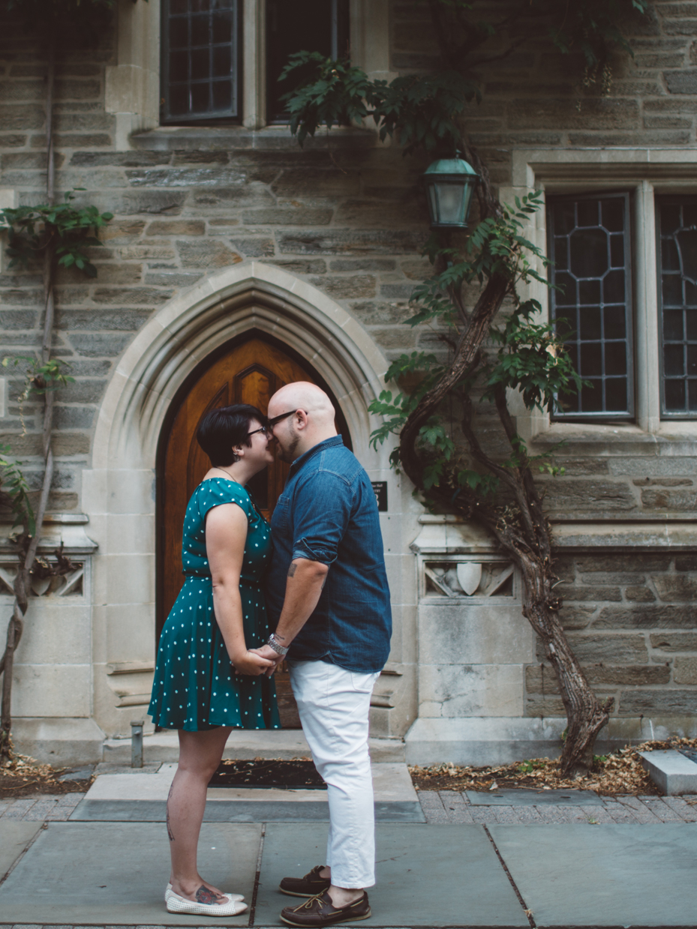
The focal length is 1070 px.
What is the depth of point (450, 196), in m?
5.789
